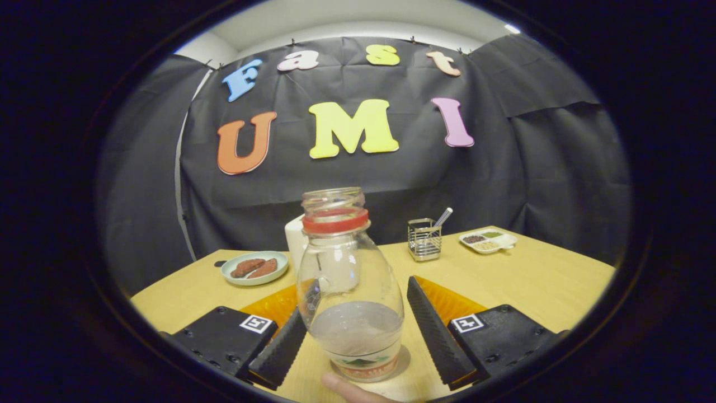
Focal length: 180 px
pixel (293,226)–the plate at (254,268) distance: 0.27 meters.
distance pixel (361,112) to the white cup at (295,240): 0.64 meters.
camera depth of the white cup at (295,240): 0.28 meters.
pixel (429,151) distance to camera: 0.66 meters.
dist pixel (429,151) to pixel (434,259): 0.48 meters.
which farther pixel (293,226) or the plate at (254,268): The plate at (254,268).
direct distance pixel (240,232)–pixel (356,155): 0.59 meters.
